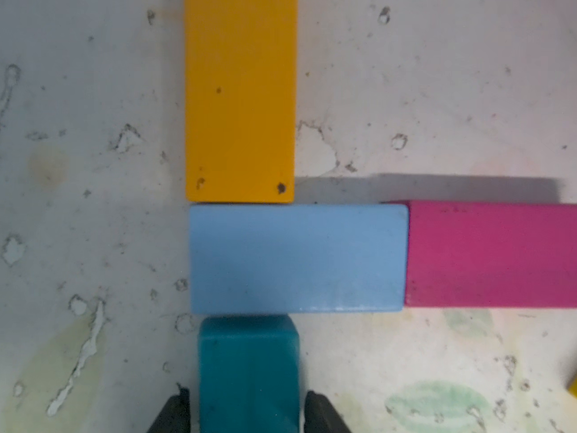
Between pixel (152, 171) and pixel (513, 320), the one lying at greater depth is pixel (513, 320).
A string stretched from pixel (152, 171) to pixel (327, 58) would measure 0.061 metres.
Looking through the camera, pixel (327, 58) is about 0.092 metres away.
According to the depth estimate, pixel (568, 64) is 0.106 metres from the camera.
